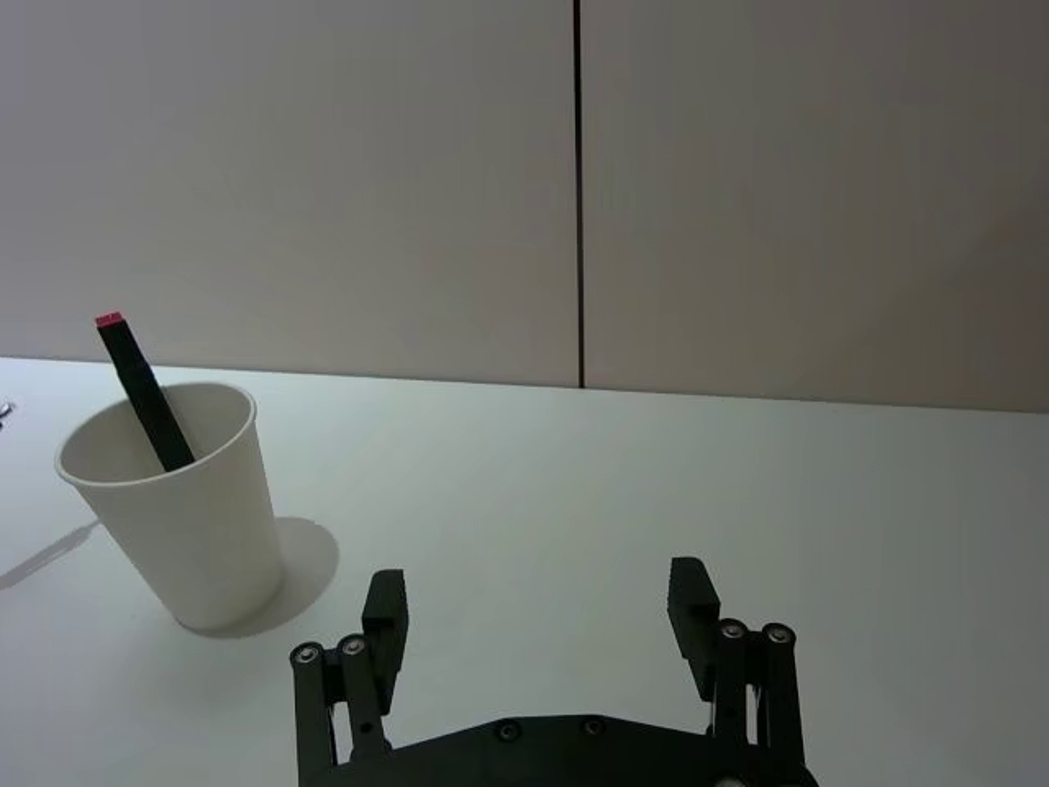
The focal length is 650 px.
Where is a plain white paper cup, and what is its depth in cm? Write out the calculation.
Pixel: (194, 528)
Endpoints: (124, 553), (258, 445)
Size in the image = √((258 − 124)² + (553 − 445)²) = 172 px
Real size ≈ 8.0 cm
Distance from the camera = focal length × real size / size in the image = 650 × 8.0 / 172 = 30.2 cm
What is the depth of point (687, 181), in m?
0.428
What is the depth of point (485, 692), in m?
0.315
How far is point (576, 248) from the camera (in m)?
0.472
